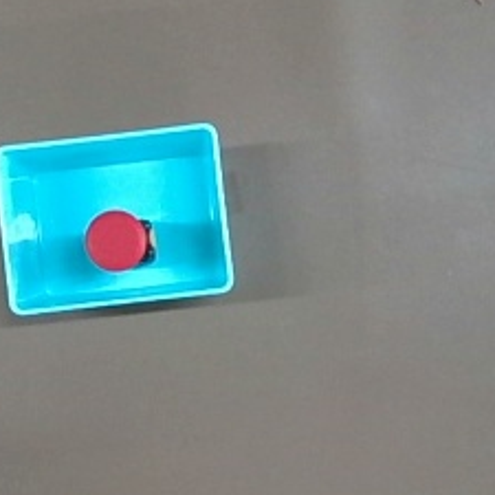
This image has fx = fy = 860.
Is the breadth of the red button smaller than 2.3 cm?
No.
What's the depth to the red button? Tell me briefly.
54.0 cm from the camera.
